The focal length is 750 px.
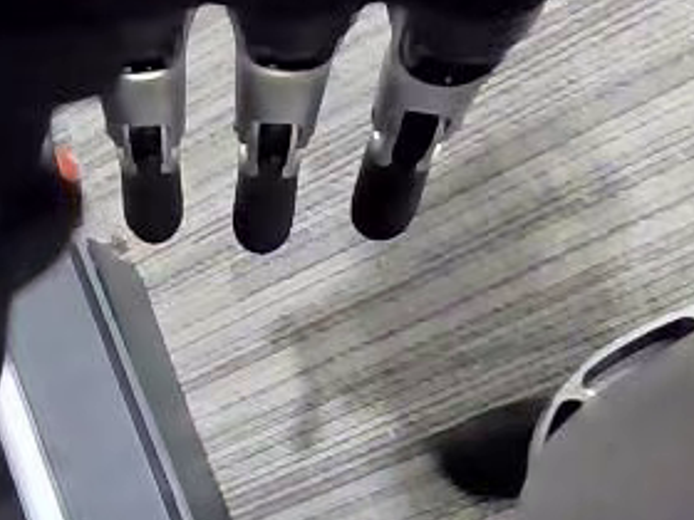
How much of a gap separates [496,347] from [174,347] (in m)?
0.241

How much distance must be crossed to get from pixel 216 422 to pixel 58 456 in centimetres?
16.3

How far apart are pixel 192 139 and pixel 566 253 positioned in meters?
0.300

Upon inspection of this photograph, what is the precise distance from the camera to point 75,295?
467 mm

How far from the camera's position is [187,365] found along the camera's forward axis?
1.931 feet

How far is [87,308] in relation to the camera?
46.4cm

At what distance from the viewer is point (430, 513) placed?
55.2 centimetres

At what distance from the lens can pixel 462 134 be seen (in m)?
0.623

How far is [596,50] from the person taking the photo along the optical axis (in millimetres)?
632

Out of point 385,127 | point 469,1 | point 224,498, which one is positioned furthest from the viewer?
point 224,498

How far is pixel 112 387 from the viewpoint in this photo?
1.471ft

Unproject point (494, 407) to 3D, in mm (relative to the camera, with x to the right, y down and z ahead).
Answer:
(104, 108, 571)

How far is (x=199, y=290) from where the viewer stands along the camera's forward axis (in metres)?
0.606

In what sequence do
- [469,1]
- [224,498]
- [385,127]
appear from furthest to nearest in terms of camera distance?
[224,498] → [385,127] → [469,1]

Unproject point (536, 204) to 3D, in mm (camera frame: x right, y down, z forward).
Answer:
(131, -36, 607)

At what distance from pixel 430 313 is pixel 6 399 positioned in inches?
12.45

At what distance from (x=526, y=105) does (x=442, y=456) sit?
26.5 cm

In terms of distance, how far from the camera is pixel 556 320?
0.585m

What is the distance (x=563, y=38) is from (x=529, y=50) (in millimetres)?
24

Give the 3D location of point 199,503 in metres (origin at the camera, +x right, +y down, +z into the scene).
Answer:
(-0.090, 0.155, 0.458)

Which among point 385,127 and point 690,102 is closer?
point 385,127

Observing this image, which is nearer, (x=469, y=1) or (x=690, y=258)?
(x=469, y=1)
